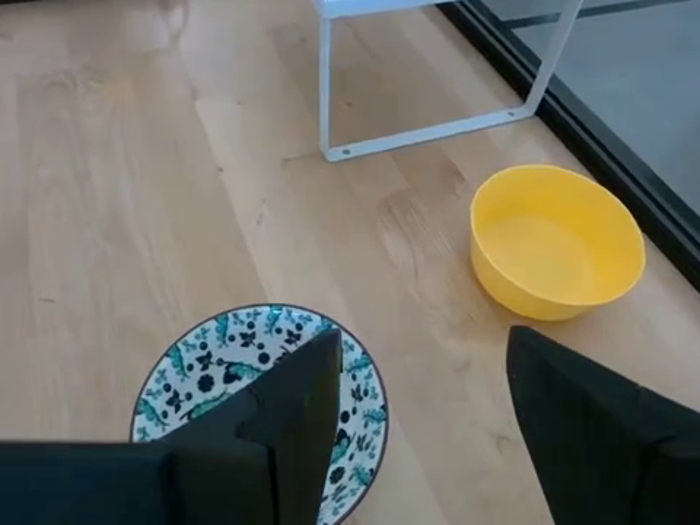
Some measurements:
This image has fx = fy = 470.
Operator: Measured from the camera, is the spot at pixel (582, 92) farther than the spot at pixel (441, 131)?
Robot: Yes
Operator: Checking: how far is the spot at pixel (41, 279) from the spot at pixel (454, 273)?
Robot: 28.3 cm
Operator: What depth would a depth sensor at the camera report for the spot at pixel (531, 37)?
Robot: 209.8 cm
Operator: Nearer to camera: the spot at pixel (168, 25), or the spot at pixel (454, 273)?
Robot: The spot at pixel (454, 273)
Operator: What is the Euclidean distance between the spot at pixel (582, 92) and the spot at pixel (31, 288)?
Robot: 206.9 cm
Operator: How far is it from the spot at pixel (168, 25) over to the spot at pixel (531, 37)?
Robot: 203.8 cm
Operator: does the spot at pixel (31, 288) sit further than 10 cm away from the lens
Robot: Yes
